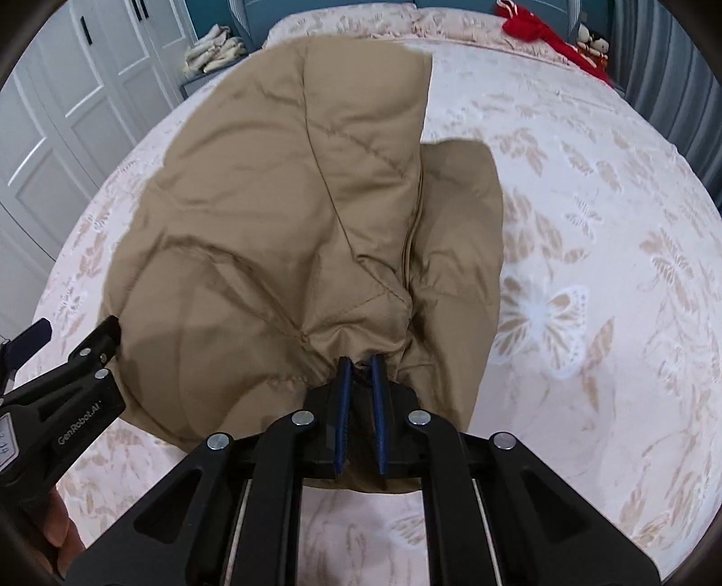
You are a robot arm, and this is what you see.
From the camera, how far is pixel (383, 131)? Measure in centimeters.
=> Approx. 11.9 centimeters.
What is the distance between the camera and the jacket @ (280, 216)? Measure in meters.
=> Approx. 0.114 meters.
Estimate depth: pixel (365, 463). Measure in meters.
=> Approx. 0.101 meters.
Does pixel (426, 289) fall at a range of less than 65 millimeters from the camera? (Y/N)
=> N.
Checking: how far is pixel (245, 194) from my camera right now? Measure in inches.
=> Approx. 4.6 inches.
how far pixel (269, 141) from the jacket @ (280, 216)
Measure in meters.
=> Approx. 0.048 meters.
